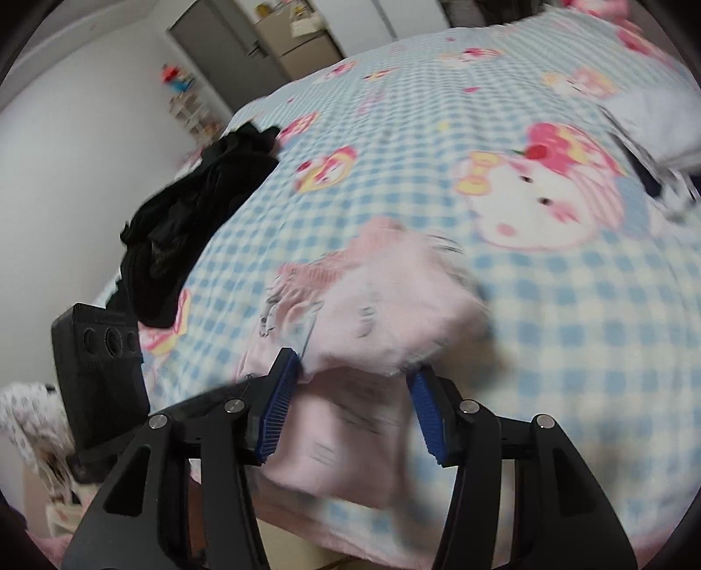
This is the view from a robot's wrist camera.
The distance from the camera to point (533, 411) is 11.0 cm.
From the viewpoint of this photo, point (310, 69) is 160.2 cm away.
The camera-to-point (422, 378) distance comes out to 9.4 cm.
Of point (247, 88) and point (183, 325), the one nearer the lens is point (183, 325).
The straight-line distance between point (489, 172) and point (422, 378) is 23.0 cm.
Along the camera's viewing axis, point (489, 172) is 22.9 cm out.
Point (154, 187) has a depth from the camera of 176.5 cm.
